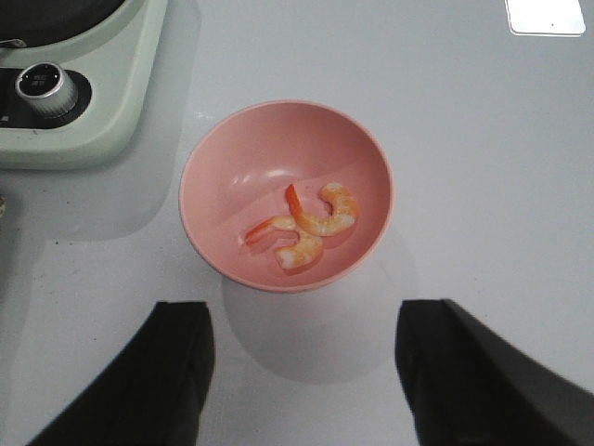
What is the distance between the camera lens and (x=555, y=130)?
0.370 metres

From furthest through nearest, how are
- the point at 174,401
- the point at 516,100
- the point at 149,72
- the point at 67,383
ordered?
the point at 516,100, the point at 149,72, the point at 67,383, the point at 174,401

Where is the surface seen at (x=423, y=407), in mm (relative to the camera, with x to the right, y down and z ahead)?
(26, 40, 94)

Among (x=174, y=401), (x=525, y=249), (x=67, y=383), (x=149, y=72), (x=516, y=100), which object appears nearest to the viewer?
(x=174, y=401)

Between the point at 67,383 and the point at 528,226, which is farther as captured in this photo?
the point at 528,226

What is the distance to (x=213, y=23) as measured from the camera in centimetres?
43.0

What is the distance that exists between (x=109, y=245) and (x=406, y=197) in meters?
0.224

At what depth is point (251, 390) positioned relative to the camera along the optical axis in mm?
292

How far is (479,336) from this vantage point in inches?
3.67

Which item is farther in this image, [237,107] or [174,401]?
[237,107]

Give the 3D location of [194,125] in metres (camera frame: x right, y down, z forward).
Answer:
(-0.083, -0.072, 0.381)

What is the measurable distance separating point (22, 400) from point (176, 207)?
159 mm

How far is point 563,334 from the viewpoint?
0.989 ft

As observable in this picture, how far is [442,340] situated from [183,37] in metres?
0.399

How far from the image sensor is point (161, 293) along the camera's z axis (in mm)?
321

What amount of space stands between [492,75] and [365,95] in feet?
0.364

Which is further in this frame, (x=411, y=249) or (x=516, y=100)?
(x=516, y=100)

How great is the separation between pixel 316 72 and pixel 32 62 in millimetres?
221

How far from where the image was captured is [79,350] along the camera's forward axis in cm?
30.5

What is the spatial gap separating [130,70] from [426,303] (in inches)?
11.53

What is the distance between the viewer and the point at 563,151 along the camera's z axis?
1.184 ft

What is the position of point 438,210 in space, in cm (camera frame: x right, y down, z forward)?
(10.8, -0.1, 34.1)

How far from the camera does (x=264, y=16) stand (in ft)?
1.420
